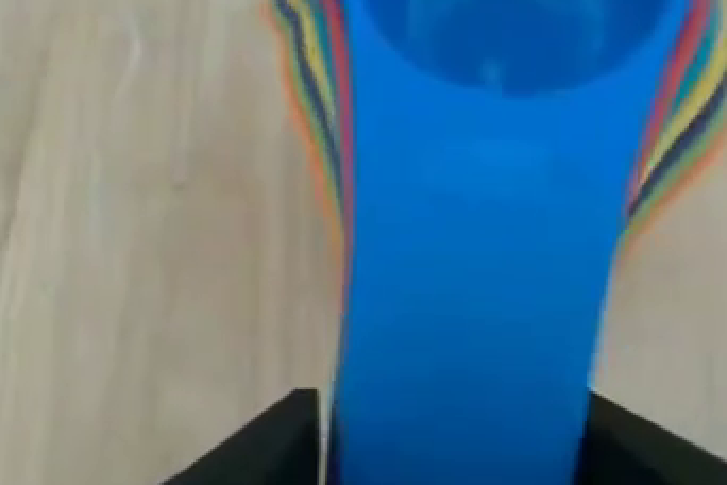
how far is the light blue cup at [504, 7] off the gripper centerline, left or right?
0.9 cm to the right.
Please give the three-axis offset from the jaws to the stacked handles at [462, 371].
0.1 cm to the right / 1.8 cm up / 2.1 cm back.
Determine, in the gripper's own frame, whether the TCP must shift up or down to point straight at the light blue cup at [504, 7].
Up.
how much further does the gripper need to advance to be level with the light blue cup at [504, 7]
0.9 cm.
